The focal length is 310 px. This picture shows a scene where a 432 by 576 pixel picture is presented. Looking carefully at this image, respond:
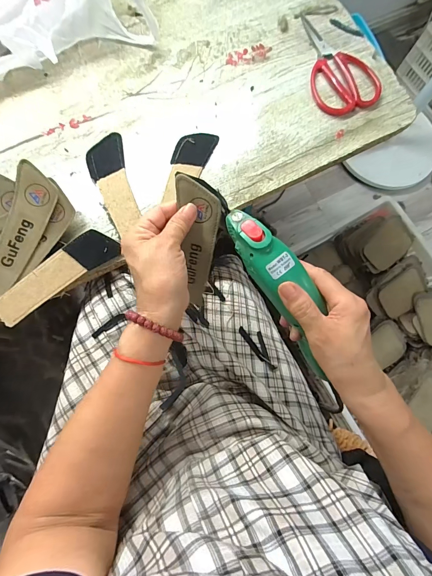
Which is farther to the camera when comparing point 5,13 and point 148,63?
point 148,63

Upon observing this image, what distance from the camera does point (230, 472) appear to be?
264 mm

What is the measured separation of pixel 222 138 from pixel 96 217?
8.19 inches

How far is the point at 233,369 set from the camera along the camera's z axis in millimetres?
371

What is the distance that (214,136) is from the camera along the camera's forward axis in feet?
1.429

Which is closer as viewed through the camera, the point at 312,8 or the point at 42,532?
the point at 42,532

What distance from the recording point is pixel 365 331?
267 millimetres

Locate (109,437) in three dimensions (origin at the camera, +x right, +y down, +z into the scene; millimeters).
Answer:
(-90, 126, 261)

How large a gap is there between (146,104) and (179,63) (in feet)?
0.296

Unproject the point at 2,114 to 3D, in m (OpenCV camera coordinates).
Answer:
(-0.306, -0.249, 0.442)

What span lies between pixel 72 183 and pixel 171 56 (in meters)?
0.255

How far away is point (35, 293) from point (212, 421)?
9.88 inches

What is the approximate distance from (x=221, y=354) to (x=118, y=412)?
14.3 centimetres

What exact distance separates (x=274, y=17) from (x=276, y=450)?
2.037 feet

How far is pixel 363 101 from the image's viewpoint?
1.494ft

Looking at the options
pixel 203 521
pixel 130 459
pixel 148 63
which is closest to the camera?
pixel 203 521

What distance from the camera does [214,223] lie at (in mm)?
309

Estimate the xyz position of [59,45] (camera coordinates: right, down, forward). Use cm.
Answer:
(-23.4, -36.4, 46.1)

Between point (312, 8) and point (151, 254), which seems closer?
point (151, 254)

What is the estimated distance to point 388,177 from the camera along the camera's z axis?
3.351 ft

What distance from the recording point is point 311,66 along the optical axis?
0.472 metres

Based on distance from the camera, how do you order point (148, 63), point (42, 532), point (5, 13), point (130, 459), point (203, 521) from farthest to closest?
point (148, 63) → point (5, 13) → point (130, 459) → point (42, 532) → point (203, 521)

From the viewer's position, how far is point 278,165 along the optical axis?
431 mm
